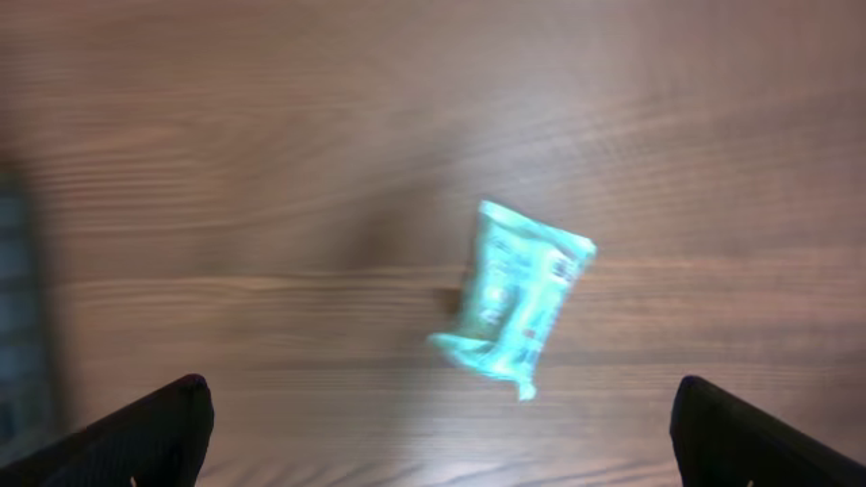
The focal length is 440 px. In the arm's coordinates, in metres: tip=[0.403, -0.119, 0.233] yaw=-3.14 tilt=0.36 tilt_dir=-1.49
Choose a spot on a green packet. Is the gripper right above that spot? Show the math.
Green packet: at (533, 257)
Where the gripper would land: (442, 258)
Error right in the image ~ 0.067 m
Error up in the image ~ 0.004 m
Image right, in the arm's axes = (cos(yaw), sin(yaw)) = (cos(-3.14), sin(-3.14)) = (-1.000, -0.002)
Image up, in the arm's axes = (-sin(yaw), cos(yaw)) = (0.002, -1.000)
Move = error right * image right + error up * image up = 0.067 * (-1.000, -0.002) + 0.004 * (0.002, -1.000) = (-0.067, -0.004) m
Target = tip + move = (0.403, -0.119) + (-0.067, -0.004) = (0.336, -0.123) m
Distance to move = sqrt((-0.067)**2 + (-0.004)**2) = 0.067 m
Lined up (within 0.02 m)? 0.067 >= 0.02, so no
